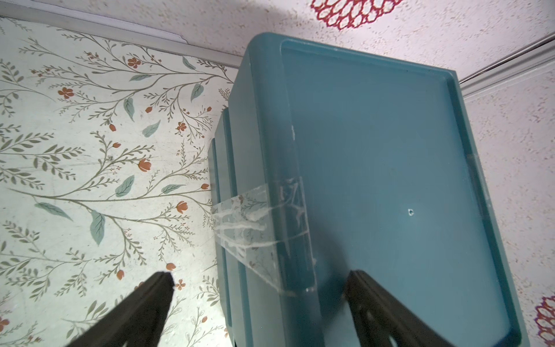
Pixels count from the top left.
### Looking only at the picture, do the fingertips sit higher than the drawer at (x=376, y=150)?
No.

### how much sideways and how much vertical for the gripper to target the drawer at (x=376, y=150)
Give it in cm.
Needs 6.8 centimetres to the right and 4.6 centimetres up to point at the drawer.

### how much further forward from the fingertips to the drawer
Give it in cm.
4.9 centimetres or so.

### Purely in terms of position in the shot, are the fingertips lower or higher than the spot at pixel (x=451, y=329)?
In the shot, the fingertips appear higher than the spot at pixel (x=451, y=329).

